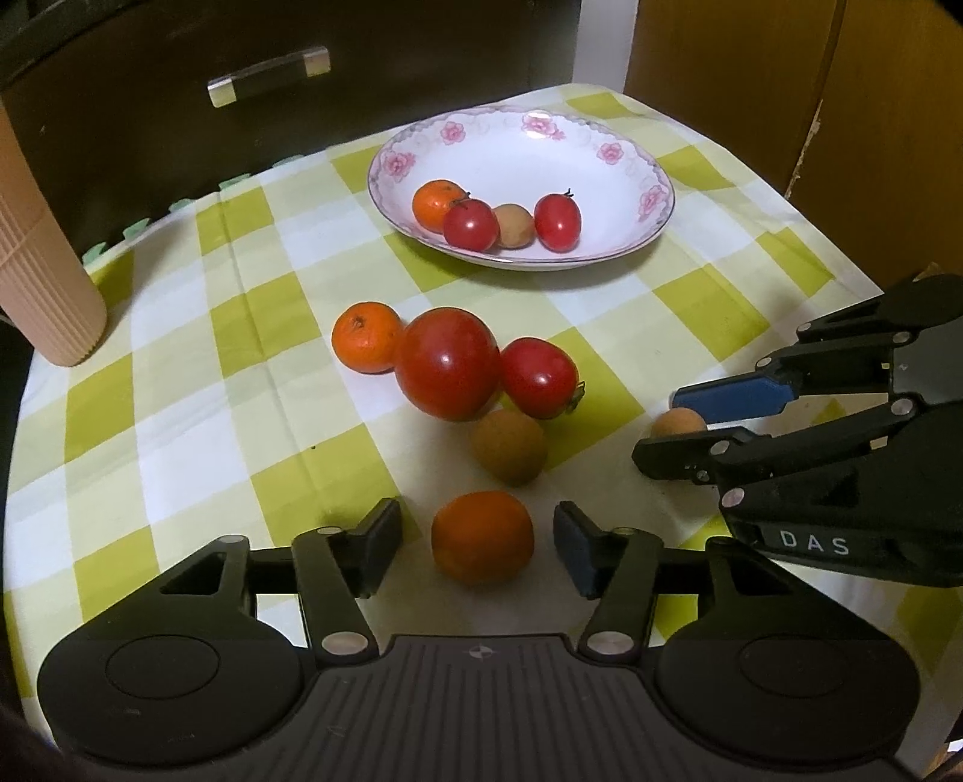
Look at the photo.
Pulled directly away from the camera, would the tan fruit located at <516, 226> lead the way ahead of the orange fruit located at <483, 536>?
yes

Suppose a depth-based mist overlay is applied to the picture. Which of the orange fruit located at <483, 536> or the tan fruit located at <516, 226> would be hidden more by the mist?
the tan fruit

